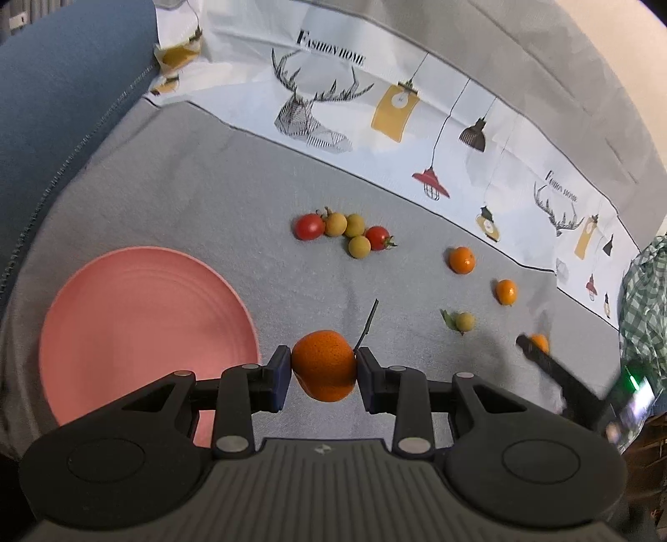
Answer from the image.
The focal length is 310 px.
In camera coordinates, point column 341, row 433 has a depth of 10.7 in.
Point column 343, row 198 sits 15.8 in from the camera.
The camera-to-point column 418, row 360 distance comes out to 13.4 in.
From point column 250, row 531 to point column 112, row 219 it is 12.4 in.
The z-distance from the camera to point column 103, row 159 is 10.5 in.
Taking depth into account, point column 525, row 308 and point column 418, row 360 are 10.7 in apart.
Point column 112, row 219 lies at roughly 10.1 in from the camera.
